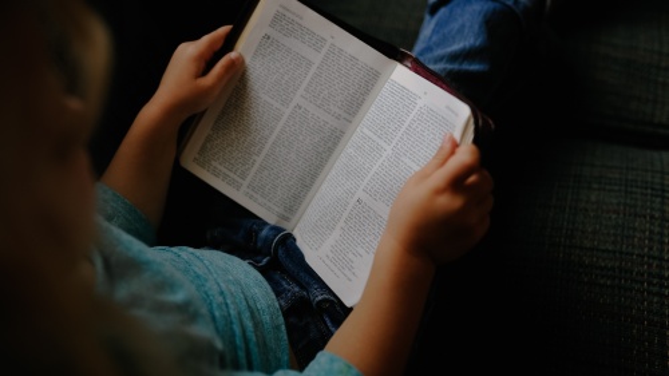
Measured from the camera, is the surface at (641, 171) farther than the surface at (460, 161)?
(1) No
(2) Yes

(2) Yes

distance camera the book page at pixel (375, 178)
(1) 242 millimeters
(2) 439 millimeters
(3) 134 millimeters
(4) 795 millimeters

(4) 795 millimeters

What's the range from the camera to the surface at (549, 303)?
(1) 1364 millimeters
(2) 829 millimeters

(2) 829 millimeters

